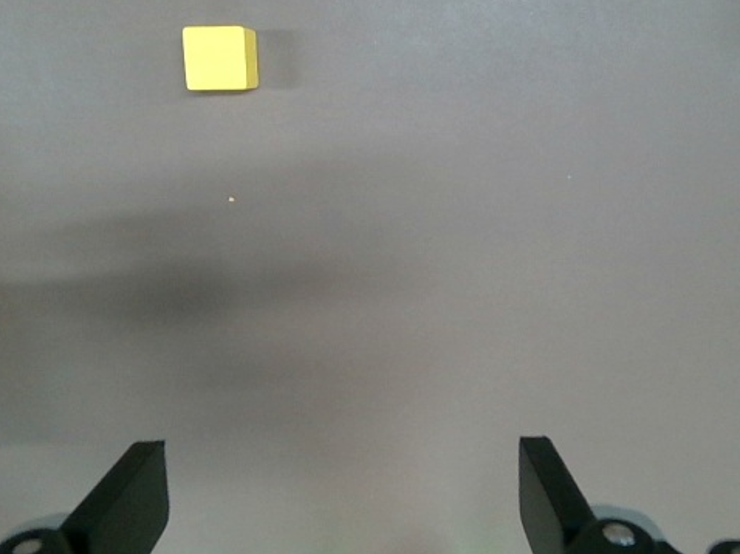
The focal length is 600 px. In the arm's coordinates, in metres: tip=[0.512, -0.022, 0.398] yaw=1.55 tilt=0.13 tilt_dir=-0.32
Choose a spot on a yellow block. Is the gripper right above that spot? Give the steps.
Yellow block: pixel (219, 51)
Where the gripper would land: (384, 191)
Gap right in the image ≈ -0.130 m
Gap up in the image ≈ 0.123 m
Image right, in the arm's axes = (cos(yaw), sin(yaw)) = (cos(1.55), sin(1.55)) = (0.021, 1.000)
Image up, in the arm's axes = (-sin(yaw), cos(yaw)) = (-1.000, 0.021)
Move = gap right * image right + gap up * image up = -0.130 * (0.021, 1.000) + 0.123 * (-1.000, 0.021) = (-0.126, -0.127) m
Goal = tip + move = (0.512, -0.022) + (-0.126, -0.127) = (0.386, -0.149) m
Distance to move = sqrt((-0.126)^2 + (-0.127)^2) = 0.179 m
Lined up (within 0.02 m)? 0.179 >= 0.02, so no
